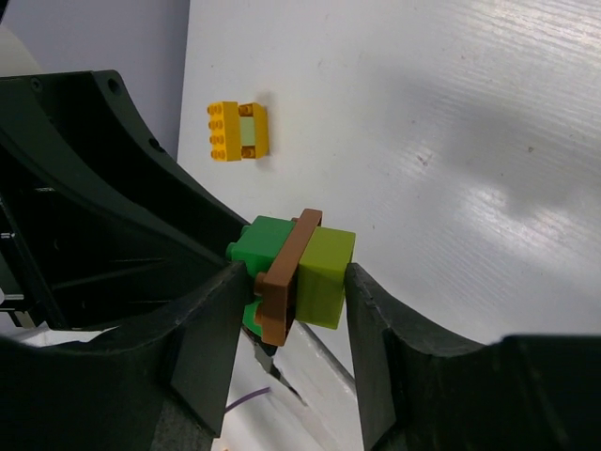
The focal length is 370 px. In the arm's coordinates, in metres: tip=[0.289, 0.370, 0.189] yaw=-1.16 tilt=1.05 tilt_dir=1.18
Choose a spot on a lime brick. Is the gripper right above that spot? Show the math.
Lime brick: pixel (329, 253)
Spot straight below the gripper: (294, 269)
Gap right in the image ≈ 0.005 m
Gap up in the image ≈ 0.006 m
Image right, in the arm's axes = (cos(yaw), sin(yaw)) = (cos(-1.16), sin(-1.16)) = (0.399, -0.917)
Image up, in the arm's axes = (-sin(yaw), cos(yaw)) = (0.917, 0.399)
Move = gap right · image right + gap up · image up = 0.005 · (0.399, -0.917) + 0.006 · (0.917, 0.399) = (0.007, -0.002) m
Target = tip + move = (0.289, 0.370) + (0.007, -0.002) = (0.296, 0.368) m
Length of the move = √(0.007² + (-0.002)²) = 0.007 m
Lined up (within 0.02 m)? 0.007 < 0.02, so yes
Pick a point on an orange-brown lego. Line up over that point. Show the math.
Orange-brown lego: pixel (274, 284)
Spot straight below the gripper: (294, 269)
Gap right in the image ≈ 0.005 m (as if seen from straight overhead; perspective puts the point's pixel left of the landing spot)
Gap up in the image ≈ -0.001 m
Image right, in the arm's axes = (cos(yaw), sin(yaw)) = (cos(-1.16), sin(-1.16)) = (0.399, -0.917)
Image up, in the arm's axes = (-sin(yaw), cos(yaw)) = (0.917, 0.399)
Move = gap right · image right + gap up · image up = 0.005 · (0.399, -0.917) + (-0.001) · (0.917, 0.399) = (0.001, -0.005) m
Target = tip + move = (0.289, 0.370) + (0.001, -0.005) = (0.290, 0.365) m
Length of the move = √(0.001² + (-0.005)²) = 0.005 m
Lined up before the move (within 0.02 m)? 0.005 < 0.02, so yes
